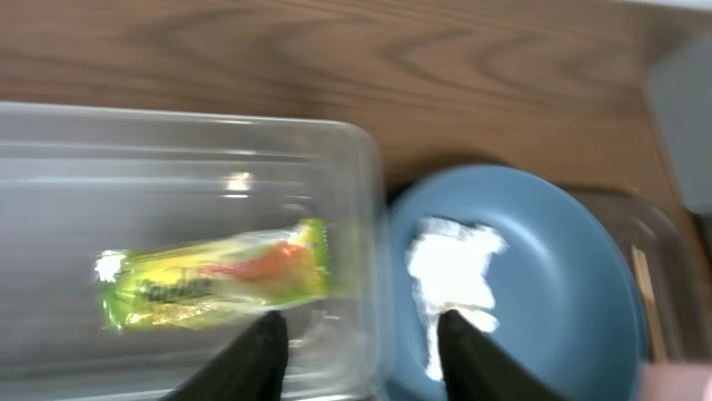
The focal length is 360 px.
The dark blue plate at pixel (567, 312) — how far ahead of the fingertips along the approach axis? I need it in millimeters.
About 143 millimeters along the axis.
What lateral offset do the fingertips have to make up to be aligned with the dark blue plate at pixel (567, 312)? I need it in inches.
Best guess: 6.4 inches to the right.
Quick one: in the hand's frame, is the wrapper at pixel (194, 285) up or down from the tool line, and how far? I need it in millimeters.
The gripper should go 65 millimeters down.
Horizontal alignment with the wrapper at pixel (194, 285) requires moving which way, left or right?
The answer is left.
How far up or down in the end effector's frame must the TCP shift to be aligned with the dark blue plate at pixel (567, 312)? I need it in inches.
The gripper should go 5.1 inches down.
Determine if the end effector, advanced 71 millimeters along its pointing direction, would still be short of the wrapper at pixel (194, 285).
yes
